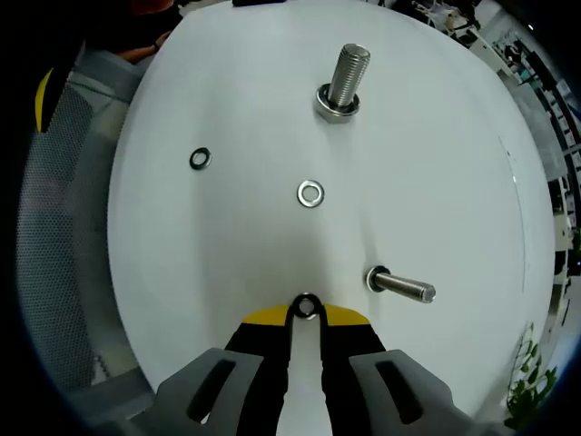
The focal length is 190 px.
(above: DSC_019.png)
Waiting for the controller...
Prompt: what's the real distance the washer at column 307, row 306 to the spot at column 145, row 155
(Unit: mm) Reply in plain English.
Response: The washer at column 307, row 306 and the spot at column 145, row 155 sit about 187 mm from each other.

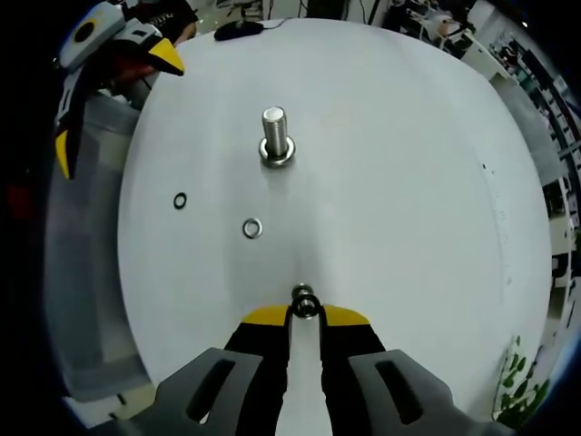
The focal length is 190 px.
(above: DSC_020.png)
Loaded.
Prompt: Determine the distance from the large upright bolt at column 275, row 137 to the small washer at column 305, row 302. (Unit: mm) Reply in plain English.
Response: The Euclidean distance from the large upright bolt at column 275, row 137 to the small washer at column 305, row 302 measures 128 mm.

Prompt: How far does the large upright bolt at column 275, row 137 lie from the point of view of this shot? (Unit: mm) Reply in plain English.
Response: The distance from the camera to the large upright bolt at column 275, row 137 is 148 mm.

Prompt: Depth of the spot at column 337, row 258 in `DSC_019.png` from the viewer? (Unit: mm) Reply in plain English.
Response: The estimated depth of the spot at column 337, row 258 in `DSC_019.png` from the camera is 126 mm.

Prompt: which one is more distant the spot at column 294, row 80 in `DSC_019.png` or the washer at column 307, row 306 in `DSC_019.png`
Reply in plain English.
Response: When the spot at column 294, row 80 in `DSC_019.png` and the washer at column 307, row 306 in `DSC_019.png` are compared by camera distance, the farther is the spot at column 294, row 80 in `DSC_019.png`.

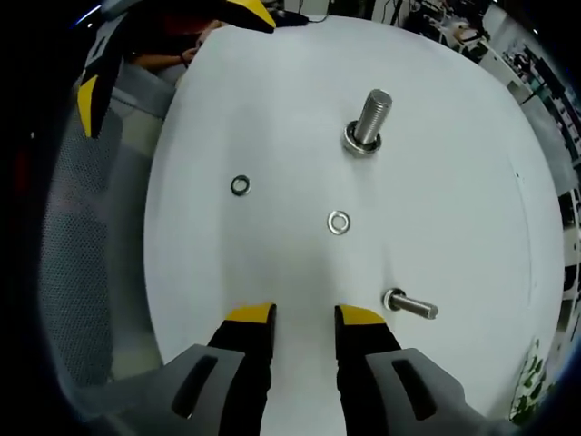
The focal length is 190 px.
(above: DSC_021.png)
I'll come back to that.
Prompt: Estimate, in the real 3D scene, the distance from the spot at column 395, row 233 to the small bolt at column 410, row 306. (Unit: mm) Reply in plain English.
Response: The actual distance between the spot at column 395, row 233 and the small bolt at column 410, row 306 is close to 67 mm.

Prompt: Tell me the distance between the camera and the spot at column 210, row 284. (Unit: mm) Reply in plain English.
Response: Measured from the camera, the spot at column 210, row 284 is 144 mm away.

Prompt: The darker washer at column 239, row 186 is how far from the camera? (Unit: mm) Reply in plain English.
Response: The darker washer at column 239, row 186 is at a depth of 162 mm.

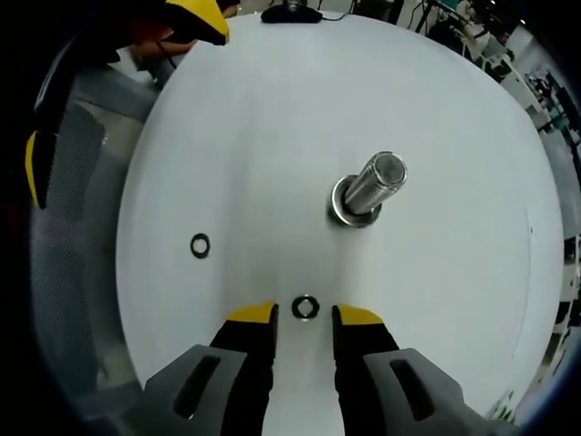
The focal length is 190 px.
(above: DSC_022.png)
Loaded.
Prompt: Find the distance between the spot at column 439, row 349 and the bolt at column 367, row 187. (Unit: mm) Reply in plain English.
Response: The 3D distance between the spot at column 439, row 349 and the bolt at column 367, row 187 comes to 171 mm.

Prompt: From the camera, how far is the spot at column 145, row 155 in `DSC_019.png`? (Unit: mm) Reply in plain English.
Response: Looking through the camera, the spot at column 145, row 155 in `DSC_019.png` is about 128 mm away.

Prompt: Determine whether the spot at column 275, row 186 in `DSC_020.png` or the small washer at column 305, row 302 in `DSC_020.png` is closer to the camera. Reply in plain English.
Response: Out of the spot at column 275, row 186 in `DSC_020.png` and the small washer at column 305, row 302 in `DSC_020.png`, closest to the camera is the small washer at column 305, row 302 in `DSC_020.png`.

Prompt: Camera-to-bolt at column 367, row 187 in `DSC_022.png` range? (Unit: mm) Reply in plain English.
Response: The bolt at column 367, row 187 in `DSC_022.png` sits 85 mm from the camera.

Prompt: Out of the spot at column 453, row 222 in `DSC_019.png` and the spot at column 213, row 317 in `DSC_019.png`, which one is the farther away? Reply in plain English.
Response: From the camera's viewpoint, the farther of the spot at column 453, row 222 in `DSC_019.png` and the spot at column 213, row 317 in `DSC_019.png` is the spot at column 453, row 222 in `DSC_019.png`.

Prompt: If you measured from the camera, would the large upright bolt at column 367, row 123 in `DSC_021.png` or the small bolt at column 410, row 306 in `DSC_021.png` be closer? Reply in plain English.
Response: Between the large upright bolt at column 367, row 123 in `DSC_021.png` and the small bolt at column 410, row 306 in `DSC_021.png`, the one that comes first in depth is the small bolt.

